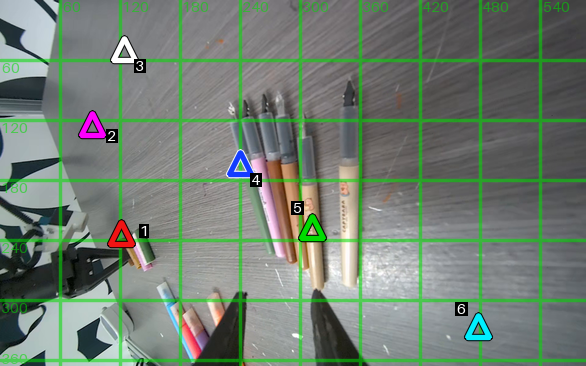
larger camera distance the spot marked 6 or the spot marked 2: spot marked 2
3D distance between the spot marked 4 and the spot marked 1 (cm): 43
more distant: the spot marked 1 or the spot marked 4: spot marked 1
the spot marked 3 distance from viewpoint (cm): 26
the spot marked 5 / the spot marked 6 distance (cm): 10
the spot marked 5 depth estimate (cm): 14
